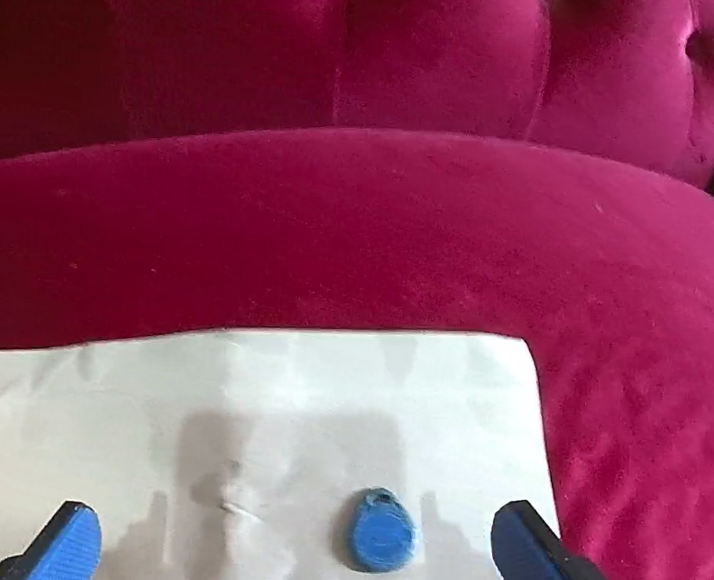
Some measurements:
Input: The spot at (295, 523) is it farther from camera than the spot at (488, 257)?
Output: No.
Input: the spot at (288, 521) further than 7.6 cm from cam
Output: Yes.
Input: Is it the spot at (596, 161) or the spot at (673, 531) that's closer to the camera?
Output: spot at (673, 531)
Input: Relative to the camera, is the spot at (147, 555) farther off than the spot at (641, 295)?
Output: No.
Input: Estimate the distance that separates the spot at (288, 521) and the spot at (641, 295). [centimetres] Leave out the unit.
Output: 25.4
